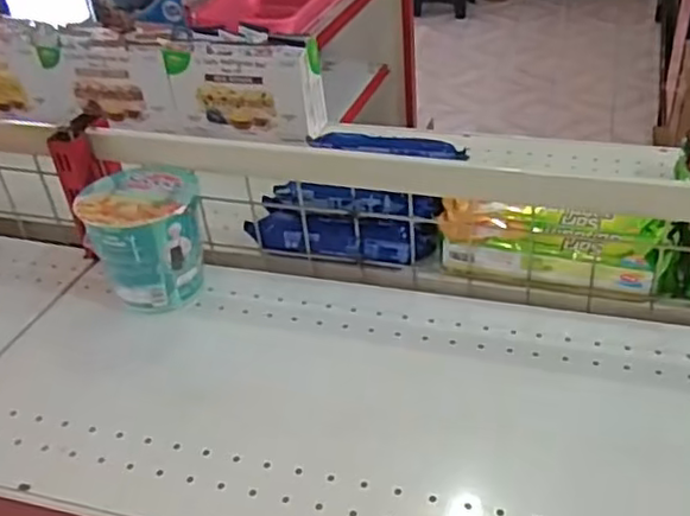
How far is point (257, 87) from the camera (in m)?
0.905
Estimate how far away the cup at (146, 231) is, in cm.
69.5
